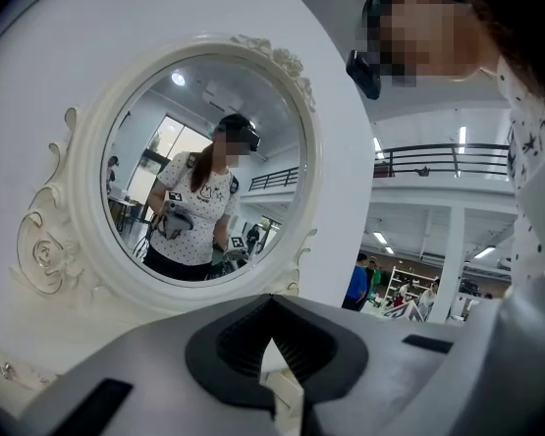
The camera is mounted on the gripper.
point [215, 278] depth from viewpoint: 11.6 in.
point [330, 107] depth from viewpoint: 18.2 in.
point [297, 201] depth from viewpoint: 16.3 in.
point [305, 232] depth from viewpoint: 16.0 in.
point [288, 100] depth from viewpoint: 14.2 in.
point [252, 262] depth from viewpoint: 13.5 in.
